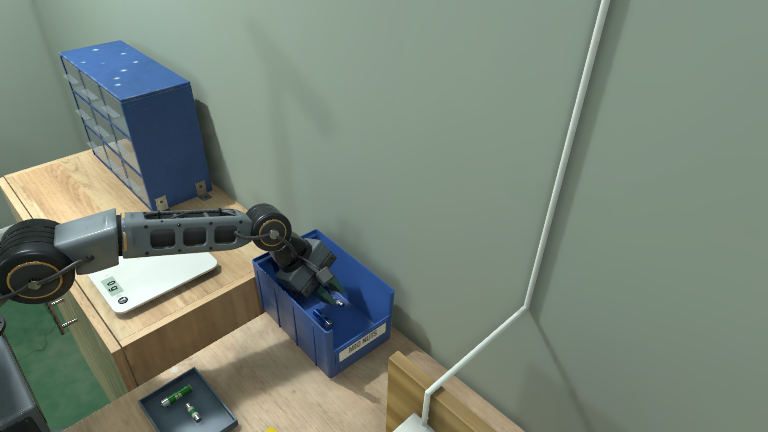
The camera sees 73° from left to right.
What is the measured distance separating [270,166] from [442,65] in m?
0.57

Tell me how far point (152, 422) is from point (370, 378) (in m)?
0.35

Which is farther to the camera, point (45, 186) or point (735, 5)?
point (45, 186)

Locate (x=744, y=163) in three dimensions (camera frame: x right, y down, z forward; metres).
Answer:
(0.315, -0.046, 0.453)

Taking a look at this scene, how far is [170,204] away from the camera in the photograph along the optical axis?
4.261 feet

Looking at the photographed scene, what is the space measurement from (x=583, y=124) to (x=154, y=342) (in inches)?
33.78

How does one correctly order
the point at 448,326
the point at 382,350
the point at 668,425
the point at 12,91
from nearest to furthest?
the point at 668,425
the point at 448,326
the point at 382,350
the point at 12,91

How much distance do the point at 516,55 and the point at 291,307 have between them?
1.827ft

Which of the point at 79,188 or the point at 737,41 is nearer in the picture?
the point at 737,41

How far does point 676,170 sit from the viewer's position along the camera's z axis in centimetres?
49.8

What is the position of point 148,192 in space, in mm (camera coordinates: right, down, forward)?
(-564, -56, 1242)

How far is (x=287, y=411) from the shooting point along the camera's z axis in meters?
0.85

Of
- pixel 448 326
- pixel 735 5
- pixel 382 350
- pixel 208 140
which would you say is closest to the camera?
pixel 735 5

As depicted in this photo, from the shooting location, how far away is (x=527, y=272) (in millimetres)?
692

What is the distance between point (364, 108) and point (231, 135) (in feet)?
1.67

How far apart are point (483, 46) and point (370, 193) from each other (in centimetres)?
35.3

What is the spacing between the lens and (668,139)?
492 millimetres

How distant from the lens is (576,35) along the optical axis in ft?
1.69

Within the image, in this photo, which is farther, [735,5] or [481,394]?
[481,394]

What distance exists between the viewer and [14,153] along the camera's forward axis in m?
2.25

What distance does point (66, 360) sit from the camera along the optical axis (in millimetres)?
1888

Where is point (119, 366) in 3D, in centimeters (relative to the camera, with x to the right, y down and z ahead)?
(-49.1, 27.9, 96.2)

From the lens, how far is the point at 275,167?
3.620ft
